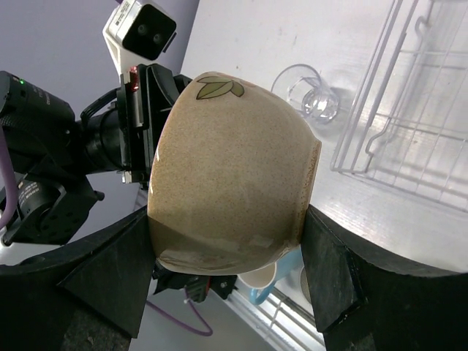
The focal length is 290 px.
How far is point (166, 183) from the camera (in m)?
0.117
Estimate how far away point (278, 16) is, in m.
0.542
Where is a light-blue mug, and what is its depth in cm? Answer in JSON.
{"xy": [264, 278], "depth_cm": 44.3}
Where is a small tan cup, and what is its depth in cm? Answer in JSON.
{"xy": [236, 157], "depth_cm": 11.9}
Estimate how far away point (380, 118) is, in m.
0.426
